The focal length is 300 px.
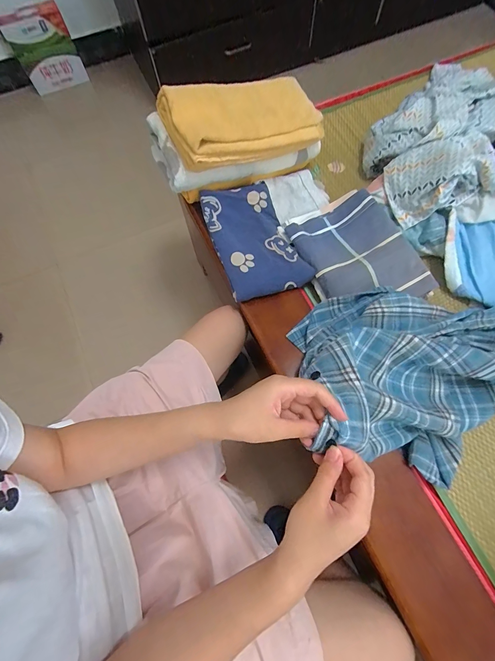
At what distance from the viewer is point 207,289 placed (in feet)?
5.235

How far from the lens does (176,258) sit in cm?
149.0

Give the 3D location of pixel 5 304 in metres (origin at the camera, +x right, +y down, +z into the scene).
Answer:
(-1.318, -0.143, 1.657)

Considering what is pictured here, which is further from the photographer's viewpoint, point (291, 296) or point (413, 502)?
point (291, 296)

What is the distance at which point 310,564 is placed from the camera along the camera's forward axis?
0.260 m

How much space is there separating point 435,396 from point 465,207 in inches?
16.07

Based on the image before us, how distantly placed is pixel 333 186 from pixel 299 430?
650mm

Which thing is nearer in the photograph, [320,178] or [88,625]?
[88,625]

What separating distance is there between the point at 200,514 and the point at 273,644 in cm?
16.5

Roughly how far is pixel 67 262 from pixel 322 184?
1408 millimetres

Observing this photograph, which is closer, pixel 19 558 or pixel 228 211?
pixel 19 558

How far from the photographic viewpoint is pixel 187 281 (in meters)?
1.581

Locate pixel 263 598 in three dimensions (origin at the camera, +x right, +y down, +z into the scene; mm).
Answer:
(14, 233, 264)

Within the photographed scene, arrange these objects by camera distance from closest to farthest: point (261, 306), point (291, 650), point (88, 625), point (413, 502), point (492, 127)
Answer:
point (88, 625)
point (291, 650)
point (413, 502)
point (261, 306)
point (492, 127)

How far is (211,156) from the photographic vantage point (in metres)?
0.541

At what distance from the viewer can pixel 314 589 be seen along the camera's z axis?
442mm

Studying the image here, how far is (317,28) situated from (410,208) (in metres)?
1.486

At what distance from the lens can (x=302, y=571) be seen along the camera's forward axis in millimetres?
259

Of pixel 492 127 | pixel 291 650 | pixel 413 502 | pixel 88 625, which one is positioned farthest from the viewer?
pixel 492 127

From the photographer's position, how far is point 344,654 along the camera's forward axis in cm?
38.7

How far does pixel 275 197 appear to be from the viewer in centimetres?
70.2

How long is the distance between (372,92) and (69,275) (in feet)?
5.062

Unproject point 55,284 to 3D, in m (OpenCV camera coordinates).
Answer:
(-1.022, -0.242, 1.618)
